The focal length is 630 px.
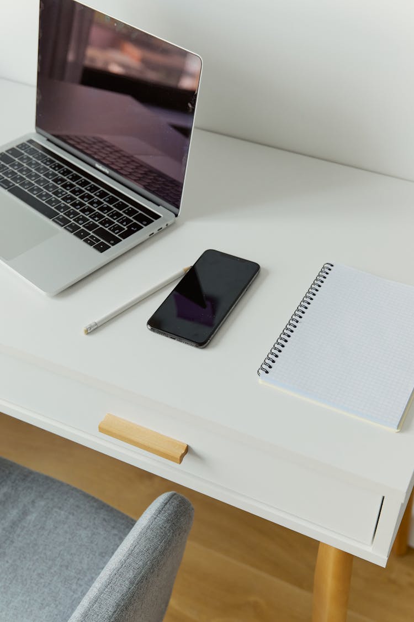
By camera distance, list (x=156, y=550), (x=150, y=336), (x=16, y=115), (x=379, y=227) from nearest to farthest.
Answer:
(x=156, y=550), (x=150, y=336), (x=379, y=227), (x=16, y=115)

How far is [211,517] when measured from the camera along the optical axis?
4.17 feet

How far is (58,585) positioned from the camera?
29.5 inches

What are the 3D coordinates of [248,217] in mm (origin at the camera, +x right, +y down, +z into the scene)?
(56, -126, 857)

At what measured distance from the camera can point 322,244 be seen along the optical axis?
2.67ft

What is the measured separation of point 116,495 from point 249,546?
0.96 feet

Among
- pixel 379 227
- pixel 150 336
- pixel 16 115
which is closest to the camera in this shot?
pixel 150 336

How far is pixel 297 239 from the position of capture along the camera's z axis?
2.69ft

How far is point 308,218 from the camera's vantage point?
86cm

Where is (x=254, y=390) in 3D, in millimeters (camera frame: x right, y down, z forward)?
(47, 78, 626)

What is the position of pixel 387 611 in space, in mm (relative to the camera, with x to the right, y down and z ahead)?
(322, 534, 1129)

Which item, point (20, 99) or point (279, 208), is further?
point (20, 99)

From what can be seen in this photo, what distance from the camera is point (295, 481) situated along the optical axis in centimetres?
62

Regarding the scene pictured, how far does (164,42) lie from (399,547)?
3.13ft

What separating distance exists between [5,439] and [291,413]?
39.2 inches

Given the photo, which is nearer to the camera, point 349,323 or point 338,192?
point 349,323

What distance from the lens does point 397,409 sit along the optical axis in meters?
0.60

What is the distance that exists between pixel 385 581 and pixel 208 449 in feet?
2.30

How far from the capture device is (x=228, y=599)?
1.15m

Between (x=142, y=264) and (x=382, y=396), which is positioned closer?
(x=382, y=396)

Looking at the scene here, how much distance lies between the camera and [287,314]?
2.33 ft

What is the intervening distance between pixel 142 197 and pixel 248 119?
257 millimetres

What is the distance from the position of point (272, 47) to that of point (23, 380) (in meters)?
0.58
